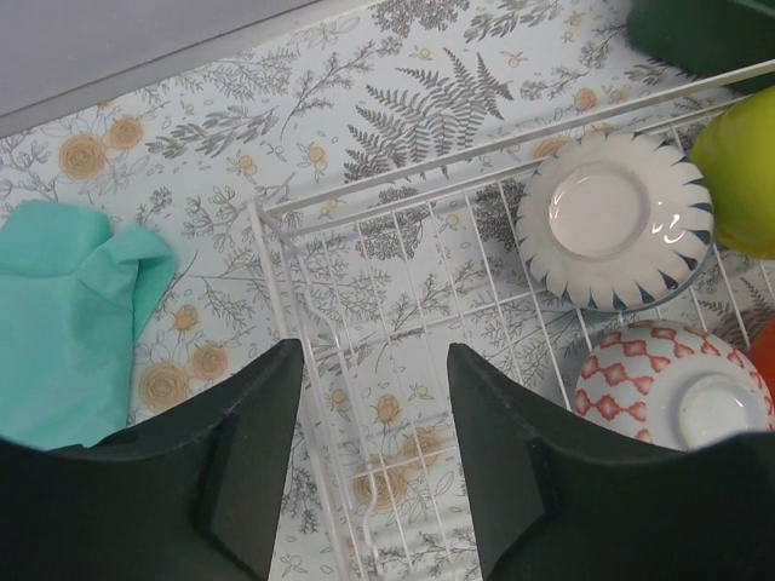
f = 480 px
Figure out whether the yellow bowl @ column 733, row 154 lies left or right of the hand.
Right
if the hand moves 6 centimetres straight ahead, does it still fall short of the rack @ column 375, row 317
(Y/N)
Y
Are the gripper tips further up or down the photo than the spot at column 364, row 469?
Up
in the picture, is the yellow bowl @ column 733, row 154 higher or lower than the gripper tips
Higher
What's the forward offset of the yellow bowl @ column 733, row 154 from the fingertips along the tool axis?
0.170 metres
